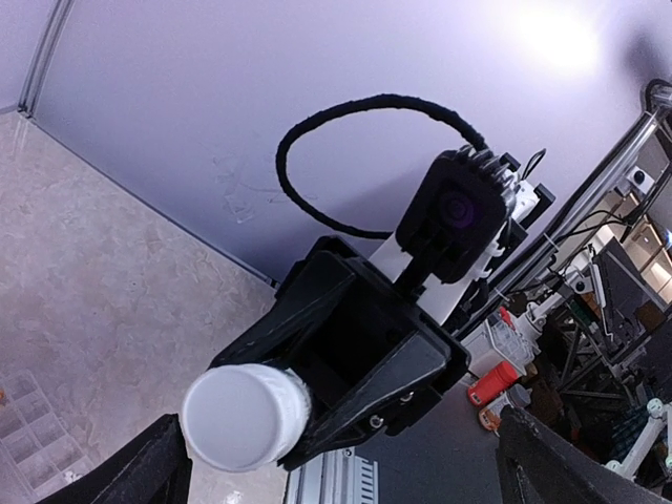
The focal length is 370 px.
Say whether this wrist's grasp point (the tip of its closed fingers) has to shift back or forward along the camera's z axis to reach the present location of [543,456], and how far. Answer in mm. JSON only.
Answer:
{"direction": "back", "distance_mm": 27}

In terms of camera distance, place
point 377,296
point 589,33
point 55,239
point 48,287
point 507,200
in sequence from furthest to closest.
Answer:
point 589,33 > point 55,239 > point 48,287 > point 377,296 > point 507,200

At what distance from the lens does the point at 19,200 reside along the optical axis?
1.255ft

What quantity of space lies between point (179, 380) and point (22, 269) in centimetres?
23.5

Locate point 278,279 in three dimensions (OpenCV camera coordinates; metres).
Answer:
(-0.114, 0.053, 0.720)

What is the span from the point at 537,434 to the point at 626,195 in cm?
73.7

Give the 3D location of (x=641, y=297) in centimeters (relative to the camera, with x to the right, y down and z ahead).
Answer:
(305.1, 45.3, 283.5)

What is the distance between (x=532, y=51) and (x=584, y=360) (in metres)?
3.70

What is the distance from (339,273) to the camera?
16.4 cm

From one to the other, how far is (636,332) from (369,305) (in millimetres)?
3849

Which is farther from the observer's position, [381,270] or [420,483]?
[420,483]

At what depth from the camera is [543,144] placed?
1.865 feet

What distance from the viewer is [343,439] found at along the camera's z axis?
0.475 ft

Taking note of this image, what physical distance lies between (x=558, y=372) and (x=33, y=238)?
4.15 m

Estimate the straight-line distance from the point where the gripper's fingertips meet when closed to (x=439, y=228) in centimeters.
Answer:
8.6

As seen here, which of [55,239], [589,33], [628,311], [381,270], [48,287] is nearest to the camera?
[381,270]

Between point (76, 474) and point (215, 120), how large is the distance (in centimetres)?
54.9

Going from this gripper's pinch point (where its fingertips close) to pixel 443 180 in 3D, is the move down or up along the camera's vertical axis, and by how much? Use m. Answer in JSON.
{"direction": "up", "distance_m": 0.078}

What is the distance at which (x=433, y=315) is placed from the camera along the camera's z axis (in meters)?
0.18

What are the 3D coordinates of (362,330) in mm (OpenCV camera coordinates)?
(12, 37, 173)

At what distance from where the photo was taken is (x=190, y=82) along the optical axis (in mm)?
550

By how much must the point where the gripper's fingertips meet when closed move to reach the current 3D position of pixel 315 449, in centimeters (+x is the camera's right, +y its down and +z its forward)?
(-0.8, 1.3, 1.5)

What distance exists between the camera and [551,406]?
2668mm

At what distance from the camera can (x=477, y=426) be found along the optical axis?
0.67 metres

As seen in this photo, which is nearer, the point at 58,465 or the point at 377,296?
the point at 377,296

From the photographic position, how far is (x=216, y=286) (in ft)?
1.77

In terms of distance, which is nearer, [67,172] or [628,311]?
[67,172]
